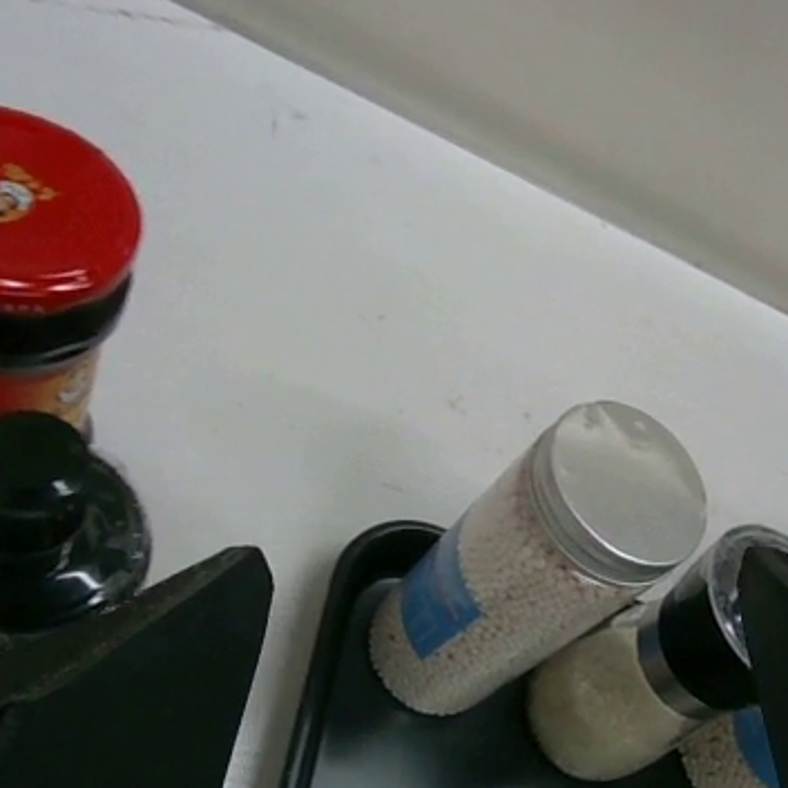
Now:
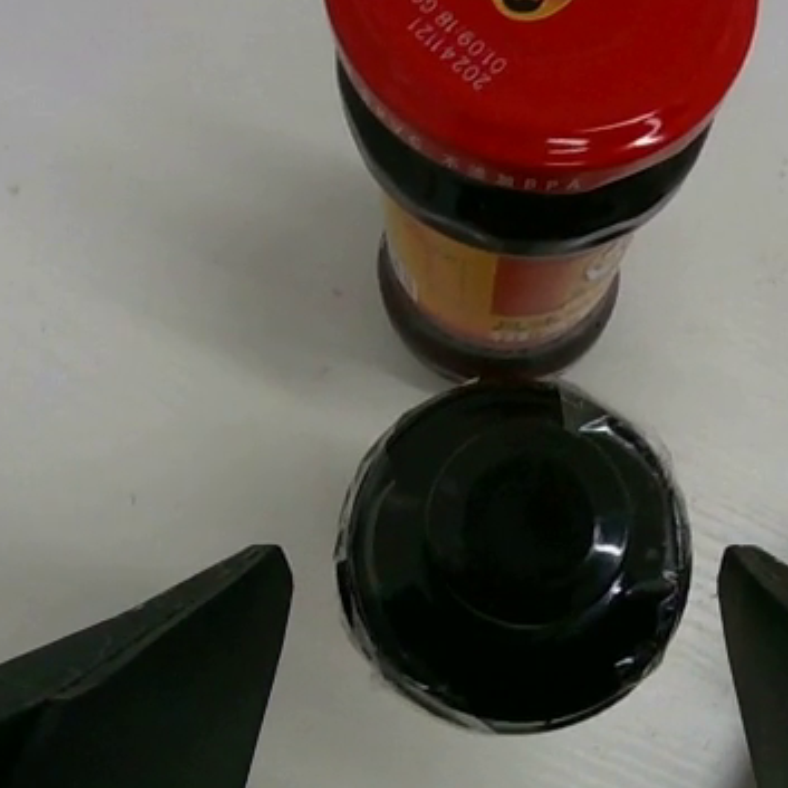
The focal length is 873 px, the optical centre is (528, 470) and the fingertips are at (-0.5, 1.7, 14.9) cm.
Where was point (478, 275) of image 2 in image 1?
out of view
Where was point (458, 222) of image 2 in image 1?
out of view
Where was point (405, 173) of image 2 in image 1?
out of view
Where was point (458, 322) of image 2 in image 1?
out of view
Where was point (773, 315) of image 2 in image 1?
[223, 455]
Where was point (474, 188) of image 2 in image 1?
out of view
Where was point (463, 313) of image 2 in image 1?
out of view
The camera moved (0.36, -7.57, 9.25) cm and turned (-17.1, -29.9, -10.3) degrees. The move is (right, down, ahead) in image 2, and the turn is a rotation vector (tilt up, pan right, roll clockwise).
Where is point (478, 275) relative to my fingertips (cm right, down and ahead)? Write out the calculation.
In image 1: out of view, so can't triangulate
Estimated depth ≈ 17.1 cm
Right of the camera = (x - centre x) × depth / focal length = (478 - 528) × 17.1 / 873 = -1.0 cm
Down from the camera = (y - centre y) × depth / focal length = (275 - 470) × 17.1 / 873 = -3.8 cm
From the fingertips = (right, down, depth) - fingertips = (-1.0, -3.8, 17.1) - (-0.5, 1.7, 14.9) = (-0.5, -5.5, 2.2) cm
If I closed now, would that point be between the fingertips? no
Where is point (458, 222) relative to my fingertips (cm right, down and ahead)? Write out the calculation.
In image 1: out of view, so can't triangulate
Estimated depth ≈ 14.5 cm
Right of the camera = (x - centre x) × depth / focal length = (458 - 528) × 14.5 / 873 = -1.2 cm
Down from the camera = (y - centre y) × depth / focal length = (222 - 470) × 14.5 / 873 = -4.1 cm
From the fingertips = (right, down, depth) - fingertips = (-1.2, -4.1, 14.5) - (-0.5, 1.7, 14.9) = (-0.7, -5.8, -0.4) cm
If I closed now, would that point be between the fingertips? no
